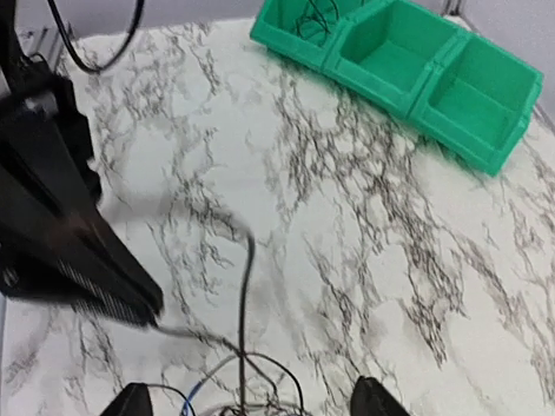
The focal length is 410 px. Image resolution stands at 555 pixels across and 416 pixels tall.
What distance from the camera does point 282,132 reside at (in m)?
0.455

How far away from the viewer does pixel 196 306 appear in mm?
335

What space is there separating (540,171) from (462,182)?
0.132 m

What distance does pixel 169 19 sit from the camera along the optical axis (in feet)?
2.097

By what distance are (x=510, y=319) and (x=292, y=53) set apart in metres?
0.398

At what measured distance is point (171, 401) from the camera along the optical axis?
0.288 meters

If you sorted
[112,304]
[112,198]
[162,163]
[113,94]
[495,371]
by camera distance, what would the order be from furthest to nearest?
[113,94] → [162,163] → [112,198] → [495,371] → [112,304]

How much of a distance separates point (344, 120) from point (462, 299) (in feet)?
0.801

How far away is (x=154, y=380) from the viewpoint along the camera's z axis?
11.67 inches

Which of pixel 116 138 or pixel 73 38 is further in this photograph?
pixel 73 38

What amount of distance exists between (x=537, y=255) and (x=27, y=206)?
45.6 cm

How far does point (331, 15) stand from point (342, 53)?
160 mm

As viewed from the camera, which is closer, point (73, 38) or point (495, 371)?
point (495, 371)

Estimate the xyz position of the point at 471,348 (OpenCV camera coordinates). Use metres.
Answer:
(0.176, 0.126, 0.325)

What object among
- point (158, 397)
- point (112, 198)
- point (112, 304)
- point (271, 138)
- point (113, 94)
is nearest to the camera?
point (112, 304)

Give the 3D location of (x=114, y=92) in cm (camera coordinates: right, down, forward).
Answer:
(-21.0, -15.0, 48.3)

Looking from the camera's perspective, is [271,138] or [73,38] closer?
[271,138]

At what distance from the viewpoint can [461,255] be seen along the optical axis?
378 mm

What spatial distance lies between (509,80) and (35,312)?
62.1 centimetres

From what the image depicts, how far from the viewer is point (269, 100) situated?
1.588ft

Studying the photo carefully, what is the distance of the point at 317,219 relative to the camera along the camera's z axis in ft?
1.286

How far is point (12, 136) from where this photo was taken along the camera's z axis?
0.389 feet

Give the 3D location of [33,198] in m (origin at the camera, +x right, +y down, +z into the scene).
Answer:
(-0.077, -0.003, 0.113)
